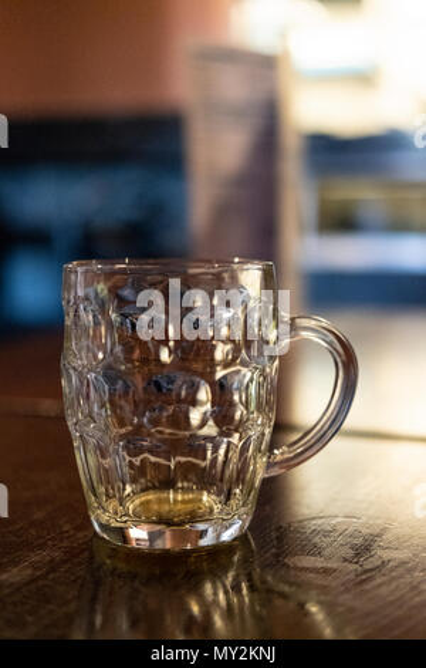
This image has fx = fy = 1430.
What is the real-world size of the glass rim @ (165, 265) at its longest? In inches, please. Roughly is fine. 4 in
How wide does the dimpled glass mug @ (181, 398) measure? In inches, please. Roughly is fine. 5 in
Give the depth of the glass rim @ (165, 265) relative to the camera. In inches, please. Roughly is fine. 25 in
What's the z-distance of the dimpled glass mug @ (181, 398) from the camera? In inches, please. Roughly is fine. 24 in
Width of the glass handle @ (335, 400) greater than 3 in? (yes/no) no
